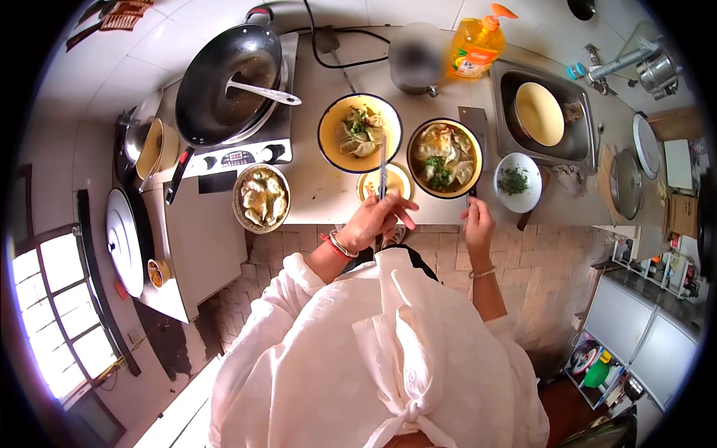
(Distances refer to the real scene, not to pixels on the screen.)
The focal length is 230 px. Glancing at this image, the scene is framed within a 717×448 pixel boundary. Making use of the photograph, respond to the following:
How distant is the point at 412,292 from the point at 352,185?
37.6 centimetres

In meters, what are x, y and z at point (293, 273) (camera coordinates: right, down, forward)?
(-0.119, 0.081, 0.366)

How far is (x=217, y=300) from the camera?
5.098 ft

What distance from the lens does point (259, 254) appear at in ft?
4.78

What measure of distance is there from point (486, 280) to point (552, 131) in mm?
586

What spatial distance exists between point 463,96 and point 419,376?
2.072 feet

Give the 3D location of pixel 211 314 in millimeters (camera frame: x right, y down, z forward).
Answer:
(-1259, 729, 1462)

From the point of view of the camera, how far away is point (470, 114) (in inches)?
20.41

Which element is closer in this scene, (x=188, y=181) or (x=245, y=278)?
(x=188, y=181)

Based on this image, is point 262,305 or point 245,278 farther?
point 245,278

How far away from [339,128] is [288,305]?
16.24 inches

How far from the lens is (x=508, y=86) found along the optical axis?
1.696 feet

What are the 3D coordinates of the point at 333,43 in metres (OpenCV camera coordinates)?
(-0.092, -0.524, 0.504)

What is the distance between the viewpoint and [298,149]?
57.6cm

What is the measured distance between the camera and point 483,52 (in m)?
0.35

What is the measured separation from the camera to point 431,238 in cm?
130.6

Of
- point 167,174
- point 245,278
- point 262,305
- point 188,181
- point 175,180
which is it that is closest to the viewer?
point 262,305

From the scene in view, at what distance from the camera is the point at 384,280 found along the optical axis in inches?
11.66

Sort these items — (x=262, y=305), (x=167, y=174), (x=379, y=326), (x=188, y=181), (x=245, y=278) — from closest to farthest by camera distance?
(x=379, y=326)
(x=262, y=305)
(x=167, y=174)
(x=188, y=181)
(x=245, y=278)

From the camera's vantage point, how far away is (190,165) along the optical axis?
623 mm

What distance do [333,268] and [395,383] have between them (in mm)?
240

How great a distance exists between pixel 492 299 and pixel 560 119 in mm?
651

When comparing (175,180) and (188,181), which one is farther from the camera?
(188,181)
